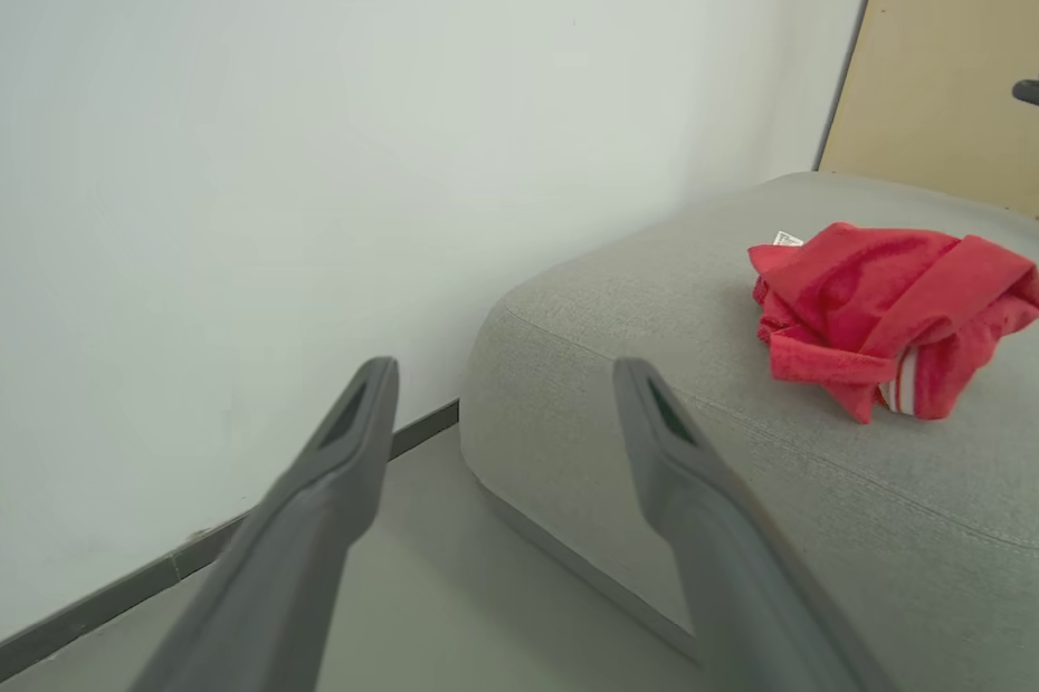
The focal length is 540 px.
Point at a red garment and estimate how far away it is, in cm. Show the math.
Pixel: (892, 304)
Edge pixels: (895, 229), (904, 412)
Size in pixels = sqrt((904 - 895)^2 + (412 - 229)^2) = 183 px
Actual size: about 14.6 cm
Distance = focal length * actual size / size in pixels = 540 * 14.6 / 183 = 43.1 cm
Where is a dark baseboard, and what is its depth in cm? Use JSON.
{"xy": [32, 644], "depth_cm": 57.7}
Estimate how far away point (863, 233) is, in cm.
45.1
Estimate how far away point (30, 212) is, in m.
0.463
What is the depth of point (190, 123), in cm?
52.4
